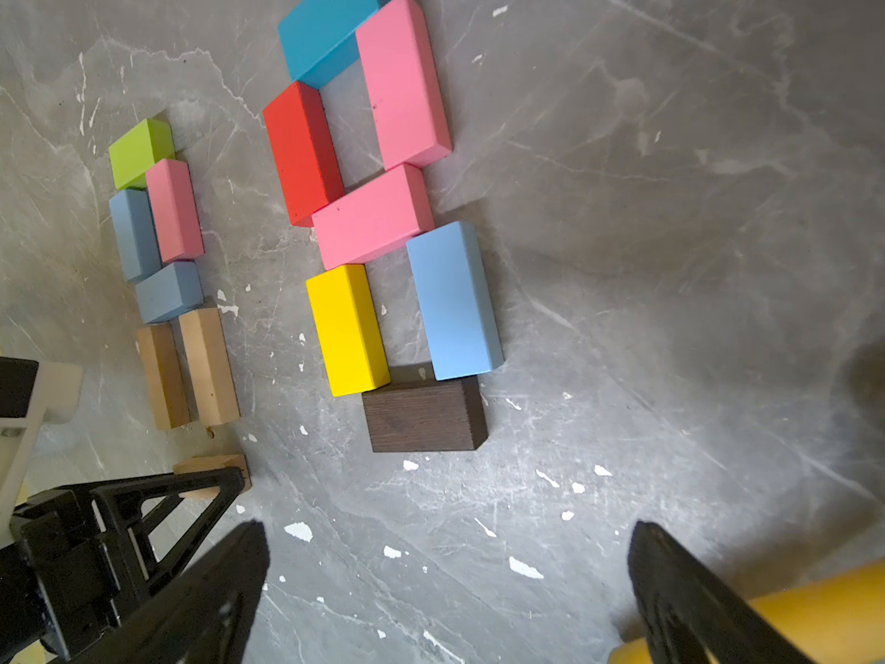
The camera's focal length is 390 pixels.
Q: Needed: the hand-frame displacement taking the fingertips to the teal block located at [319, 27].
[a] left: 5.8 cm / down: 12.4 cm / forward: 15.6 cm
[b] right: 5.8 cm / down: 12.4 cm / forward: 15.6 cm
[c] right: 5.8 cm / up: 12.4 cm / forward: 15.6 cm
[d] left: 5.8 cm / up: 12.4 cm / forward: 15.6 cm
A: d
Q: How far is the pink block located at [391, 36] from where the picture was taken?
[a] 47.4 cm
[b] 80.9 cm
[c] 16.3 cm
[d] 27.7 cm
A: c
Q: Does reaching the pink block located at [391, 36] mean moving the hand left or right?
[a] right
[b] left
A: b
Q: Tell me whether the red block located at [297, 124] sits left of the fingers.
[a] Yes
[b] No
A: a
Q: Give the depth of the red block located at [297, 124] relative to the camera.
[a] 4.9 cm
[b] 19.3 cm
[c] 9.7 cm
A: b
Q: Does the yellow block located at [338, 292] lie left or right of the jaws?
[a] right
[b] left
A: b
